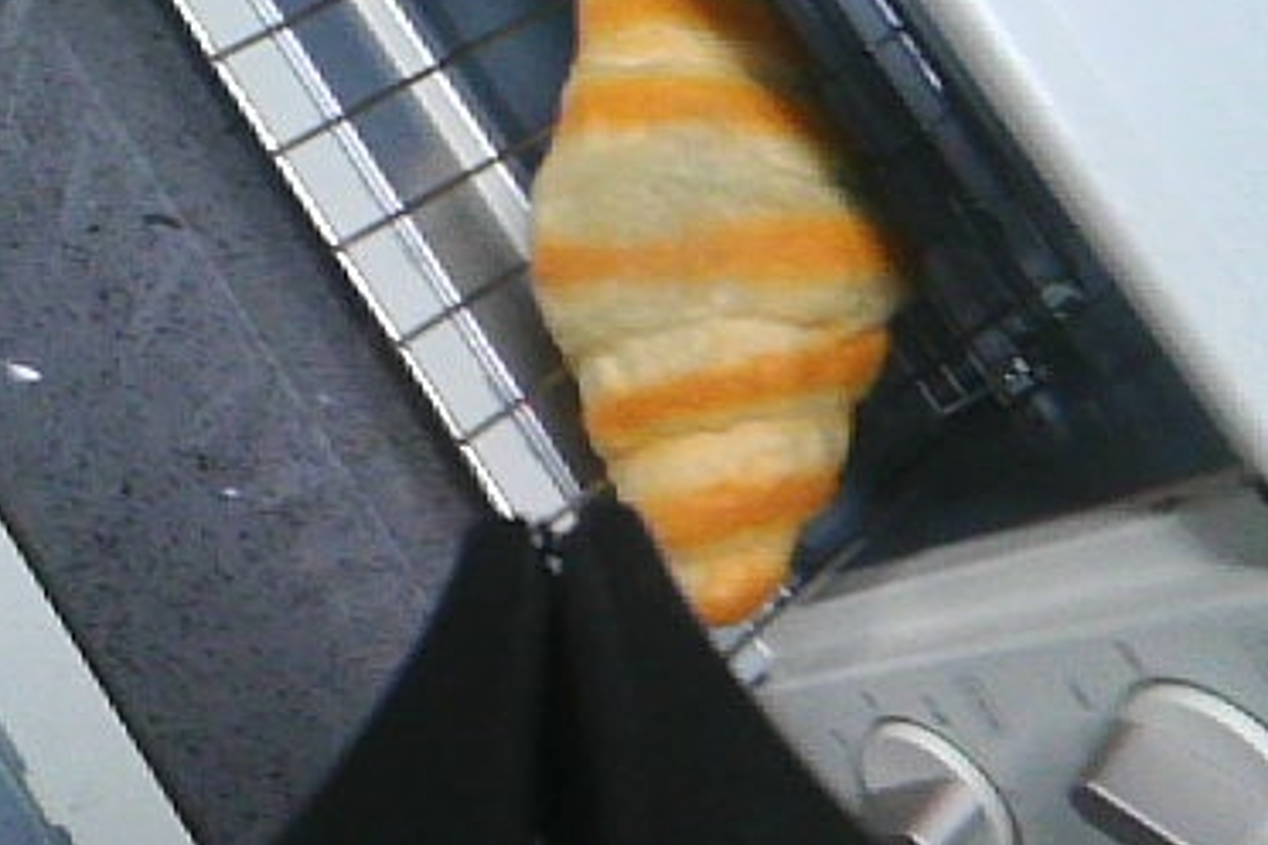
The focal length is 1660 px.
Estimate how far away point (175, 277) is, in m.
0.390
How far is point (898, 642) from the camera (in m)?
0.328
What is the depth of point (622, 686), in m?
0.088
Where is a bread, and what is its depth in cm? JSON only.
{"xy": [717, 274], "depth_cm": 31.2}
